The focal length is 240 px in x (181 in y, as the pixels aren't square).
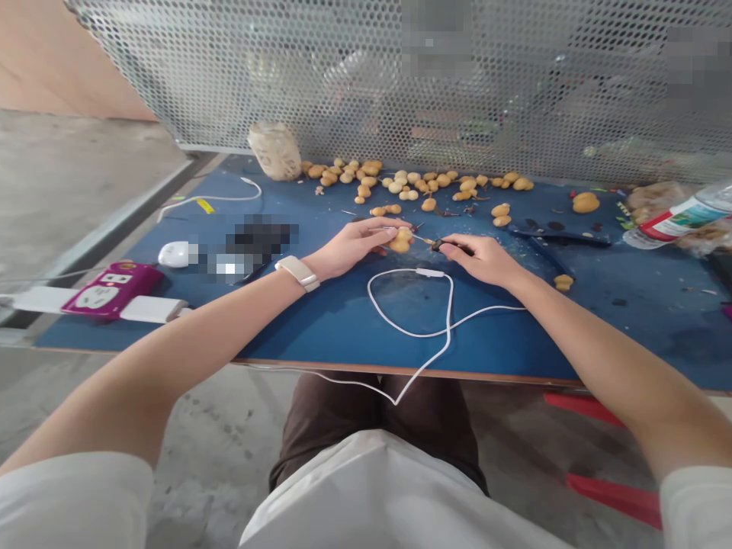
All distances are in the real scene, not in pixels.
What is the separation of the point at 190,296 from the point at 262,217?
0.22 meters

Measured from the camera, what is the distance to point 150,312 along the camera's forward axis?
0.31 metres

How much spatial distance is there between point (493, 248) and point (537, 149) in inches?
18.44

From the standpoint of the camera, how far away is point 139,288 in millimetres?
335

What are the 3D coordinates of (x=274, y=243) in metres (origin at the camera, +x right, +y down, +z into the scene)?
(-0.156, -0.071, 0.416)

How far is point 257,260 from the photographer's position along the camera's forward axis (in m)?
0.39

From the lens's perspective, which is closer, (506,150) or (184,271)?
(184,271)

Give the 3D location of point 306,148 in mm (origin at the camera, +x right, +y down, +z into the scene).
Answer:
(-136, -386, 564)

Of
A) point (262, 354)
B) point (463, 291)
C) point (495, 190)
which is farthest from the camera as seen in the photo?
point (495, 190)

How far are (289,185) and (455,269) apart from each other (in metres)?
0.42

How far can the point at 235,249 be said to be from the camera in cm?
40.5

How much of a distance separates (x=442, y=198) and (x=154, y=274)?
53.7 cm

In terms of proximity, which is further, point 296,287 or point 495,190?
point 495,190

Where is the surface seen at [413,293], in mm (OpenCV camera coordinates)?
(72, 39, 355)

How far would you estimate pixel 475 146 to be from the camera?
54.8cm

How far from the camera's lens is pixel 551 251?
0.42 metres

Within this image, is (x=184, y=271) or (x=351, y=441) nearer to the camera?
(x=184, y=271)

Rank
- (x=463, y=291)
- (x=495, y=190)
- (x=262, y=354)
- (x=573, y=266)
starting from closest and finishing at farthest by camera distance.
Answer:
(x=262, y=354) → (x=463, y=291) → (x=573, y=266) → (x=495, y=190)

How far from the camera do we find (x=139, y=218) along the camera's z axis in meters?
0.51

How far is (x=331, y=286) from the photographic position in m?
0.36

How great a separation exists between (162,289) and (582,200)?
798 millimetres

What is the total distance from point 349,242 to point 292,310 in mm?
148

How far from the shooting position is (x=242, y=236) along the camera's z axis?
42.3 cm
